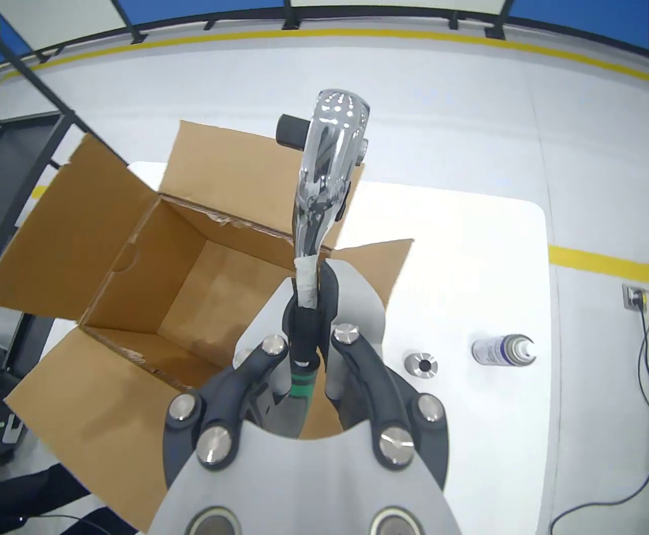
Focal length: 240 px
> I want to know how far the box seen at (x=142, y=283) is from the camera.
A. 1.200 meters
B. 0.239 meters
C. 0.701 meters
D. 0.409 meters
D.
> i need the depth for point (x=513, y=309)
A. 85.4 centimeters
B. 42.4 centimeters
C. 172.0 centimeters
B.
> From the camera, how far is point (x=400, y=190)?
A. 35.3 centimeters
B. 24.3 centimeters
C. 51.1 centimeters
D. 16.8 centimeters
C.
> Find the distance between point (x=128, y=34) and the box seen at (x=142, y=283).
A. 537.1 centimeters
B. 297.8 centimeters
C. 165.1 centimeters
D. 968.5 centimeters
B.
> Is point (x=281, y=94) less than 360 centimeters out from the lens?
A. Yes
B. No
A.
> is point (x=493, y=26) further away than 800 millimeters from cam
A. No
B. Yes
B.
